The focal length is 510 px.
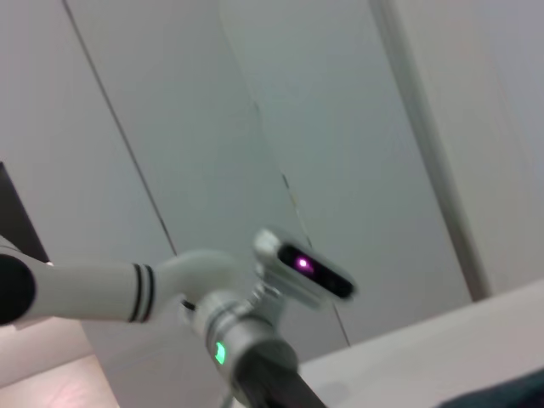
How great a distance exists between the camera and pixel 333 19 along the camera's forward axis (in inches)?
55.23

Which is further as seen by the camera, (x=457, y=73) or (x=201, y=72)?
(x=201, y=72)

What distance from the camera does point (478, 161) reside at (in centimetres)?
111.7

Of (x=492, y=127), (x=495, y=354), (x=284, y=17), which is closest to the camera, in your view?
(x=495, y=354)

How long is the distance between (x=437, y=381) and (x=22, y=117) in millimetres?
1377

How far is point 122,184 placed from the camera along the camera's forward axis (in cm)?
155.3

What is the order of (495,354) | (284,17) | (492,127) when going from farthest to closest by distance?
(284,17), (492,127), (495,354)

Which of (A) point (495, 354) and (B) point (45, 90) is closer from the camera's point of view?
(A) point (495, 354)

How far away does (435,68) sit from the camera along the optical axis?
1160 mm

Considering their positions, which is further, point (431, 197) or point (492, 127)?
point (431, 197)

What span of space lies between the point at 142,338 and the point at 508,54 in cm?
129.2

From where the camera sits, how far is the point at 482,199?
118.5 centimetres

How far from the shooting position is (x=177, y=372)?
1.627 m

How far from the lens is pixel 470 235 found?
4.547 ft

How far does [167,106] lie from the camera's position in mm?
1524

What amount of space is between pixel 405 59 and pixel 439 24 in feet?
1.056

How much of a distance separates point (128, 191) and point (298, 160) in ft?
1.711

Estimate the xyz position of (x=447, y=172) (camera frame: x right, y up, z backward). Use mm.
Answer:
(448, 90, -1366)

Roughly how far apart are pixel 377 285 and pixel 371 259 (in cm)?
8.5

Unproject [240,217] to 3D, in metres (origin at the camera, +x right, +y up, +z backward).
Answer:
(-0.113, -0.034, -1.568)

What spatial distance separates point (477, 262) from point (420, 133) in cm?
39.3

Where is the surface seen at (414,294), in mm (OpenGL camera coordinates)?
(412, -268, -1562)

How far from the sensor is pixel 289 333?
5.341 ft
